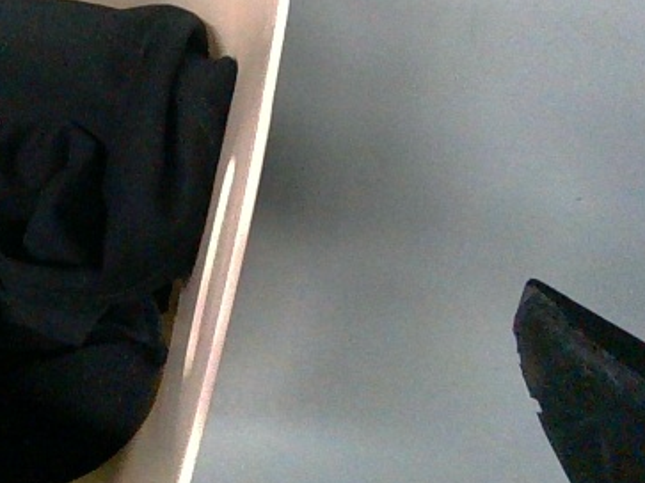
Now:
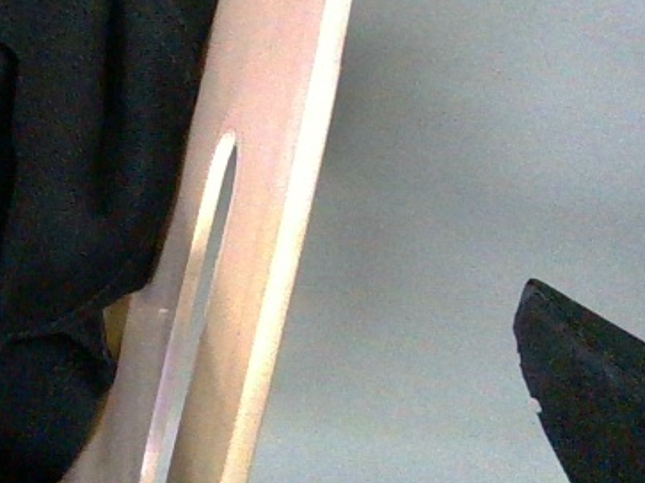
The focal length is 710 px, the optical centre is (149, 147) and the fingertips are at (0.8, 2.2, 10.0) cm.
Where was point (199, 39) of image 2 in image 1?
[222, 124]
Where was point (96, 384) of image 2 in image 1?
[154, 363]
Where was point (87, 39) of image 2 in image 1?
[154, 127]
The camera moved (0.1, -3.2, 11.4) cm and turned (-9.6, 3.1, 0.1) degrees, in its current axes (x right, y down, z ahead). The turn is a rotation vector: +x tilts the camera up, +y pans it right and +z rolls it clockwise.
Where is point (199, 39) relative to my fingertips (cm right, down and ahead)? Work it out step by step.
Match in image 1: (222, 124)
Lens distortion: small
Without the rotation = (222, 124) rotated by (9.6, -3.1, -0.1) degrees = (184, 3)
Shift in y = 3 - 39 = -36 px
Pixels from centre = 3 - 147 = -144 px
Depth = (focal length · move down - pixels from centre · move ahead) / shift = (710 · (-3.2) - (-144) · 11.4) / (-36) = (-2272 - (-1641.6)) / (-36) = -630.4 / (-36) = 17.5 cm
Right of the camera = (x - centre x) · depth / focal length = (199 - 149) · 17.5 / 710 = 1.2 cm
Down from the camera = (y - centre y) · depth / focal length = (39 - 147) · 17.5 / 710 = -2.7 cm
Offset = (right, down, depth) - fingertips = (1.2, -2.7, 17.5) - (0.8, 2.2, 10.0) = (0.4, -4.9, 7.5) cm
If I closed now, would that point be between the fingertips? no
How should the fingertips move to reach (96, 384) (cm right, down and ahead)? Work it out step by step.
Match in image 1: (154, 363)
Lens distortion: small
Without the rotation = (154, 363) rotated by (9.6, -3.1, -0.1) degrees = (116, 238)
Shift in y = 238 - 384 = -146 px
Pixels from centre = 238 - 147 = 91 px
Depth = (focal length · move down - pixels from centre · move ahead) / shift = (710 · (-3.2) - 91 · 11.4) / (-146) = (-2272 - 1037.4) / (-146) = -3309.4 / (-146) = 22.7 cm
Right of the camera = (x - centre x) · depth / focal length = (96 - 149) · 22.7 / 710 = -1.7 cm
Down from the camera = (y - centre y) · depth / focal length = (384 - 147) · 22.7 / 710 = 7.6 cm
Offset = (right, down, depth) - fingertips = (-1.7, 7.6, 22.7) - (0.8, 2.2, 10.0) = (-2.5, 5.4, 12.7) cm
If I closed now, would that point be between the fingertips? no
